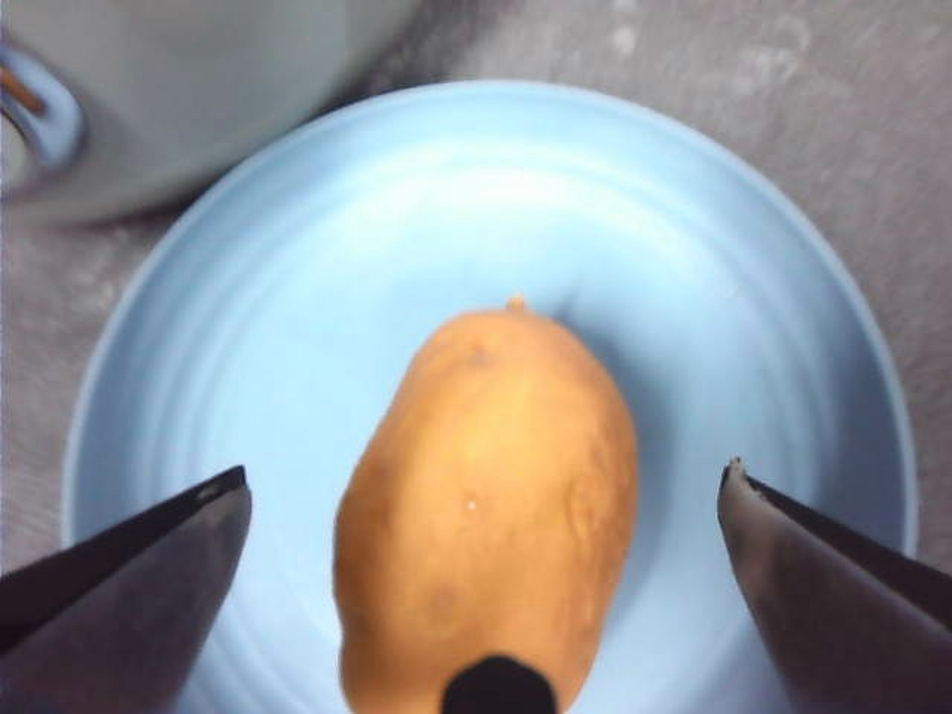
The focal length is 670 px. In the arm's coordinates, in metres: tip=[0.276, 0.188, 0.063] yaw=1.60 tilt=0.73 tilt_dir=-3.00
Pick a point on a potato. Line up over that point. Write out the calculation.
Potato: pixel (491, 506)
Spot straight below the gripper: (487, 484)
Error right in the image: about 0.002 m
Error up in the image: about -0.005 m
Image right, in the arm's axes = (cos(yaw), sin(yaw)) = (cos(1.60), sin(1.60)) = (-0.029, 1.000)
Image up, in the arm's axes = (-sin(yaw), cos(yaw)) = (-1.000, -0.029)
Move = error right * image right + error up * image up = 0.002 * (-0.029, 1.000) + (-0.005) * (-1.000, -0.029) = (0.005, 0.002) m
Goal = tip + move = (0.276, 0.188) + (0.005, 0.002) = (0.281, 0.190) m
Length of the move = sqrt(0.005^2 + 0.002^2) = 0.005 m
Already lined up (within 0.02 m)? 0.005 < 0.02, so yes
